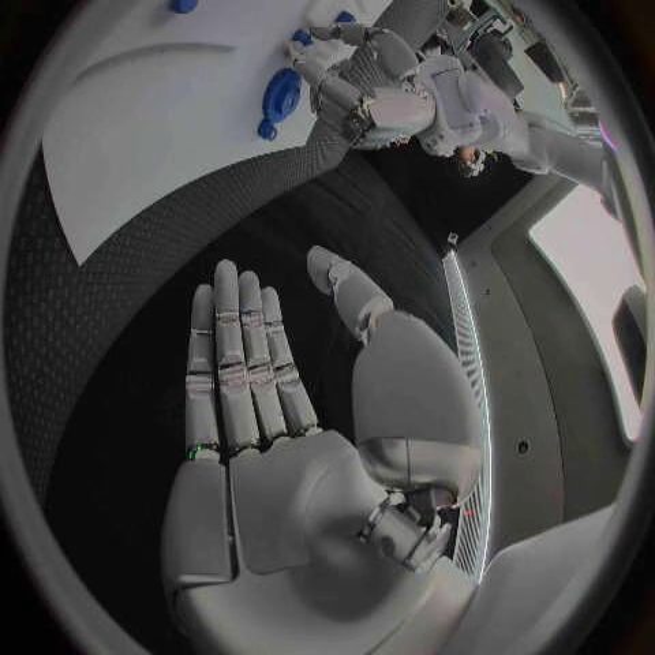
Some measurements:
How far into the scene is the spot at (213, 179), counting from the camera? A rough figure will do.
18cm
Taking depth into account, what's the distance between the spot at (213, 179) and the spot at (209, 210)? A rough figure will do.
4cm
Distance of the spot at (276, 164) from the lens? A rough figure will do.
28cm
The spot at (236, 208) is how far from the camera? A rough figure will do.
27cm
